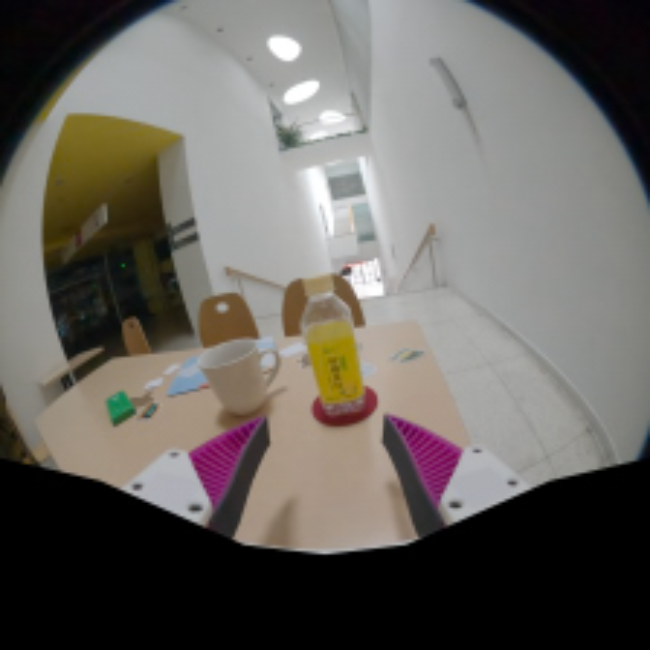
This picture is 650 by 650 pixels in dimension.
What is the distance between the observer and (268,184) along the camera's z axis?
525.5cm

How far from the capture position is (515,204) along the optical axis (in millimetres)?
1262

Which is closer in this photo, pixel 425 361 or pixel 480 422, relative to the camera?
pixel 425 361

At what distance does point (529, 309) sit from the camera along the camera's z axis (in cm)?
142.9

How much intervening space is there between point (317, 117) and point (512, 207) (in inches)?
269.48

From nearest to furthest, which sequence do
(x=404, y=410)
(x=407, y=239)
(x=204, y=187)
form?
(x=404, y=410) < (x=204, y=187) < (x=407, y=239)

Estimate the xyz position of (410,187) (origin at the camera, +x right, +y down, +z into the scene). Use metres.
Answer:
(1.487, -2.386, 3.794)

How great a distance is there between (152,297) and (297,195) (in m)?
5.163

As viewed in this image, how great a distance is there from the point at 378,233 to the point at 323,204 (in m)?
1.716

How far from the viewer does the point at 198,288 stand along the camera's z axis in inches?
144.74

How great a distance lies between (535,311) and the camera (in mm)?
1348

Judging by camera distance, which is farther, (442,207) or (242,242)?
(242,242)

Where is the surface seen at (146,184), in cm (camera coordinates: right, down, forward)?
(-355.4, -277.7, 346.4)

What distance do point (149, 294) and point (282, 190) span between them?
16.054ft

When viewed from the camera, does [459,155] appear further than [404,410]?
Yes

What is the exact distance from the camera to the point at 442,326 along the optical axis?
7.753ft

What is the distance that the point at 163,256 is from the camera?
586.8 centimetres

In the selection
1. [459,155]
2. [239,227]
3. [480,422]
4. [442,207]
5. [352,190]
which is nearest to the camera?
[480,422]

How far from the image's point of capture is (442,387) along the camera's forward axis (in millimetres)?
321

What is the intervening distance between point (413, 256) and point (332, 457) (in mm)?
4996

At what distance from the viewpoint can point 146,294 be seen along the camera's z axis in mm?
6169

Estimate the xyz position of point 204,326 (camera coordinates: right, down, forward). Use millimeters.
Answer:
(-655, 13, 1273)

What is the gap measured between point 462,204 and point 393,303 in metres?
1.807
